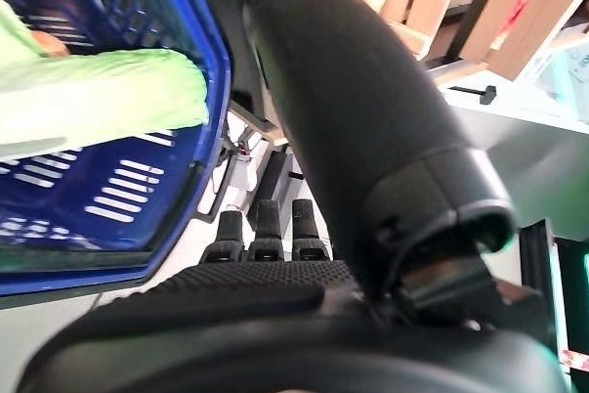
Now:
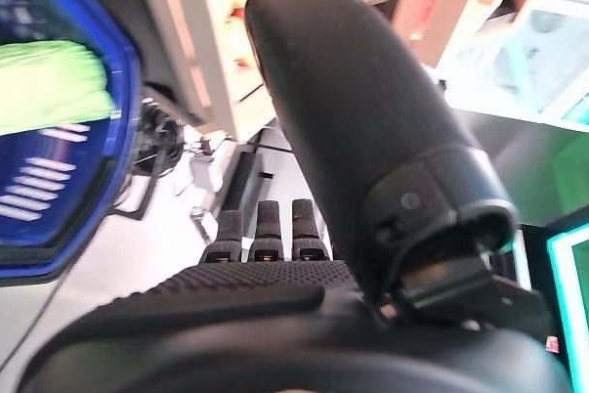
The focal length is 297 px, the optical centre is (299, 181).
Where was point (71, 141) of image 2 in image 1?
[167, 146]
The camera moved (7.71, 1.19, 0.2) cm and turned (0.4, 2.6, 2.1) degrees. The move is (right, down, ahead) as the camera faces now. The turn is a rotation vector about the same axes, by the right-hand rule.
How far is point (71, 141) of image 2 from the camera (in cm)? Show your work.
Same point in image 1: (167, 146)
Lens distortion: small
Without the rotation = (167, 146) rotated by (-0.4, -2.6, -2.1) degrees = (149, 153)
Shift in x = 149 - 71 = 78 px
Pixels from centre = 149 - 299 = -150 px
Depth = (focal length * move right - pixels from centre * move ahead) / shift = (297 * 7.71 - (-150) * 0.2) / 78 = (2289.87 - (-30)) / 78 = 2319.87 / 78 = 29.7 cm
